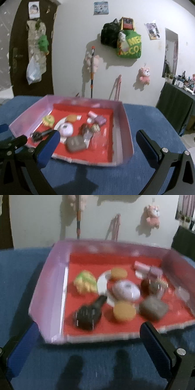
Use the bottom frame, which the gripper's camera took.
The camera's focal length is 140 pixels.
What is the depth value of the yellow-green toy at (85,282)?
23.7 cm
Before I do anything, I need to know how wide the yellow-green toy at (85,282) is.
4.1 cm
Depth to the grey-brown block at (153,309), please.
20.8 cm
